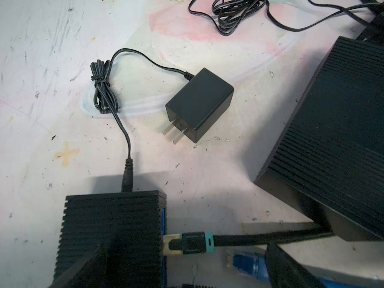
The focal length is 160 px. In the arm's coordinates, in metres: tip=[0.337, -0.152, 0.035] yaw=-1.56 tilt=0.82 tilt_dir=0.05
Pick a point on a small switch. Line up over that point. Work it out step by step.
Small switch: pixel (112, 219)
Going straight down, the gripper lands at: (183, 248)
Gap right in the picture ≈ -0.046 m
Gap up in the picture ≈ 0.017 m
Picture right, in the arm's axes = (cos(yaw), sin(yaw)) = (cos(-1.56), sin(-1.56)) = (0.011, -1.000)
Picture up, in the arm's axes = (-sin(yaw), cos(yaw)) = (1.000, 0.011)
Move = gap right * picture right + gap up * picture up = -0.046 * (0.011, -1.000) + 0.017 * (1.000, 0.011) = (0.016, 0.046) m
New position = tip + move = (0.337, -0.152) + (0.016, 0.046) = (0.353, -0.106) m
Distance to move = sqrt(0.016^2 + 0.046^2) = 0.049 m
Lined up before the move (within 0.02 m)? 0.049 >= 0.02, so no
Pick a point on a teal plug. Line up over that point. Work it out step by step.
Teal plug: pixel (192, 243)
Going straight down, the gripper lands at: (183, 248)
Gap right in the picture ≈ 0.006 m
Gap up in the picture ≈ 0.003 m
Picture right, in the arm's axes = (cos(yaw), sin(yaw)) = (cos(-1.56), sin(-1.56)) = (0.011, -1.000)
Picture up, in the arm's axes = (-sin(yaw), cos(yaw)) = (1.000, 0.011)
Move = gap right * picture right + gap up * picture up = 0.006 * (0.011, -1.000) + 0.003 * (1.000, 0.011) = (0.003, -0.006) m
New position = tip + move = (0.337, -0.152) + (0.003, -0.006) = (0.340, -0.158) m
Distance to move = sqrt(0.003^2 + (-0.006)^2) = 0.007 m
Lined up before the move (within 0.02 m)? 0.007 < 0.02, so yes
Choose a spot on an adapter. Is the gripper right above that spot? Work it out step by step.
Adapter: pixel (199, 104)
Going straight down, the gripper lands at: (183, 248)
Gap right in the picture ≈ 0.014 m
Gap up in the picture ≈ 0.098 m
Picture right, in the arm's axes = (cos(yaw), sin(yaw)) = (cos(-1.56), sin(-1.56)) = (0.011, -1.000)
Picture up, in the arm's axes = (-sin(yaw), cos(yaw)) = (1.000, 0.011)
Move = gap right * picture right + gap up * picture up = 0.014 * (0.011, -1.000) + 0.098 * (1.000, 0.011) = (0.098, -0.013) m
New position = tip + move = (0.337, -0.152) + (0.098, -0.013) = (0.435, -0.165) m
Distance to move = sqrt(0.098^2 + (-0.013)^2) = 0.099 m
Lined up (within 0.02 m)? 0.099 >= 0.02, so no
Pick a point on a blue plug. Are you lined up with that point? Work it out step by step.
Blue plug: pixel (241, 263)
Going straight down, the gripper lands at: (183, 248)
Gap right in the picture ≈ 0.040 m
Gap up in the picture ≈ -0.010 m
Picture right, in the arm's axes = (cos(yaw), sin(yaw)) = (cos(-1.56), sin(-1.56)) = (0.011, -1.000)
Picture up, in the arm's axes = (-sin(yaw), cos(yaw)) = (1.000, 0.011)
Move = gap right * picture right + gap up * picture up = 0.040 * (0.011, -1.000) + (-0.010) * (1.000, 0.011) = (-0.010, -0.040) m
New position = tip + move = (0.337, -0.152) + (-0.010, -0.040) = (0.327, -0.192) m
Distance to move = sqrt((-0.010)^2 + (-0.040)^2) = 0.041 m
Lined up (within 0.02 m)? 0.041 >= 0.02, so no
